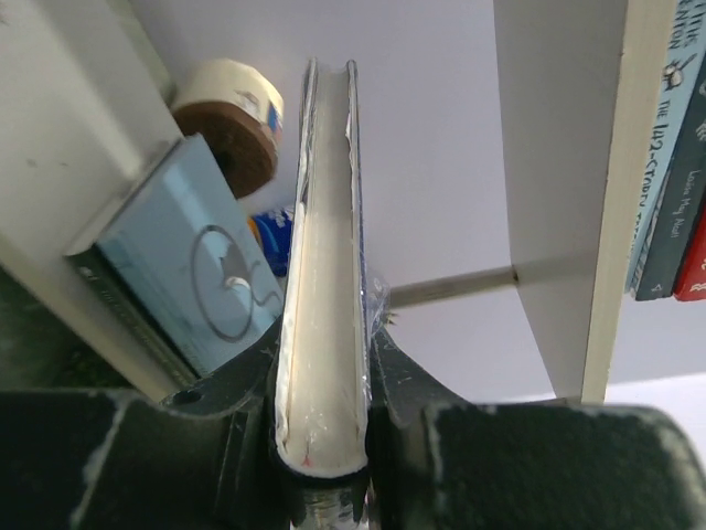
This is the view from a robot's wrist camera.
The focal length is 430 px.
distance from camera to the point at (74, 328) (millimeters) = 242
point-to-point distance the point at (269, 319)–the point at (151, 334) (millimeters) = 146
sensor-to-point at (597, 338) distance (millimeters) = 246
the point at (269, 319) z-depth (millimeters) = 401
depth at the point at (553, 464) (millimeters) = 31
greater camera distance (the point at (151, 334), the point at (697, 134)) = point at (151, 334)
the point at (242, 136) z-depth (millimeters) = 439
